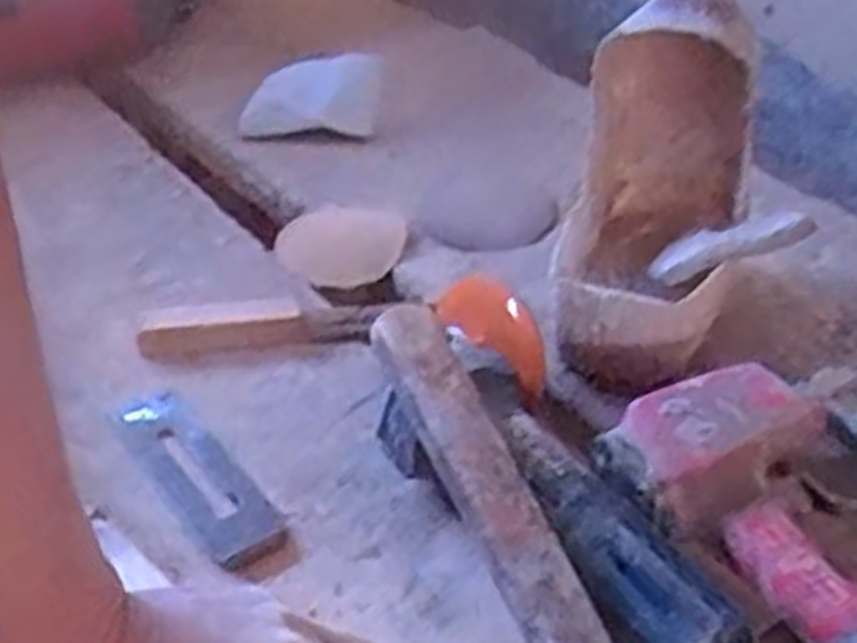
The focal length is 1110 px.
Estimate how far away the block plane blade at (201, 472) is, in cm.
62.6
